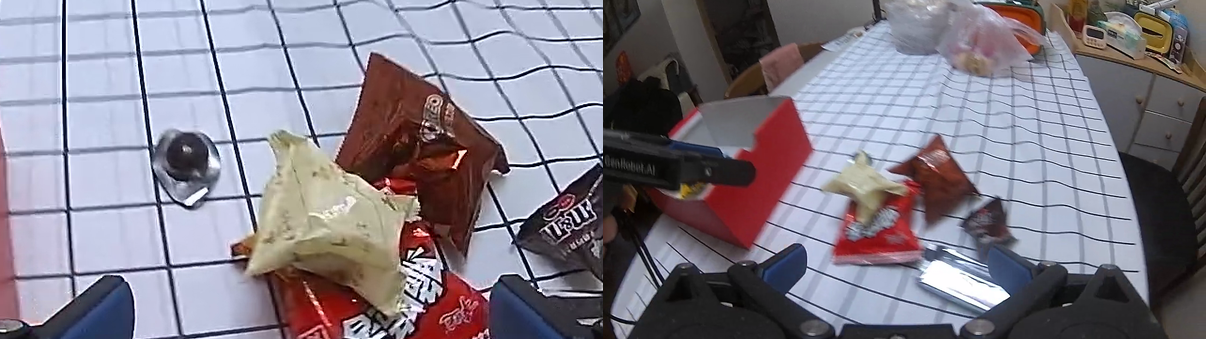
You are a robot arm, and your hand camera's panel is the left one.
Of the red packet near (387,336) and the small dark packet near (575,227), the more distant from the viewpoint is the small dark packet.
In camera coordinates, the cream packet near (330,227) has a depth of 28 cm.
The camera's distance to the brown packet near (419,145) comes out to 35 cm.
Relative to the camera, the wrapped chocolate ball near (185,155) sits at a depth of 37 cm.
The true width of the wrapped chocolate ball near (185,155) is 4 cm.
